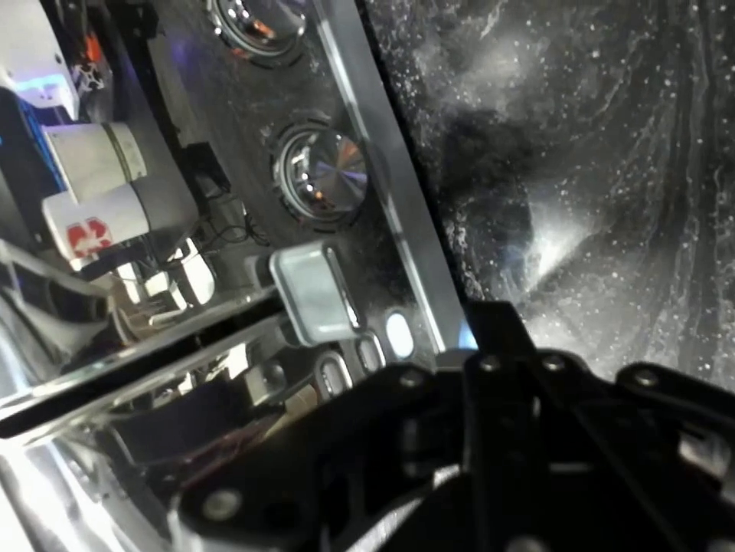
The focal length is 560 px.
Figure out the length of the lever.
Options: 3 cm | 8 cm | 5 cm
3 cm
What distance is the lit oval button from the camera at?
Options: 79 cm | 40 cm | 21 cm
21 cm
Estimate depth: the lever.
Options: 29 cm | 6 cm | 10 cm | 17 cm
17 cm
